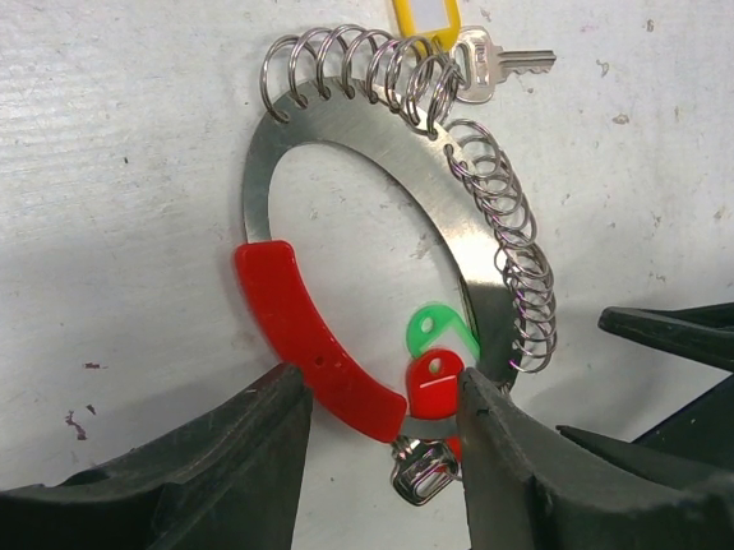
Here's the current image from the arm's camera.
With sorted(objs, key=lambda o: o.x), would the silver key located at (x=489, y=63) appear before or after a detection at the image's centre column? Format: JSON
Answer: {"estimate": "after"}
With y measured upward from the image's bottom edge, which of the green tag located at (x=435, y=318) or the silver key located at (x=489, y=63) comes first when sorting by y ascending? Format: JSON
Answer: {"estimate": "the green tag"}
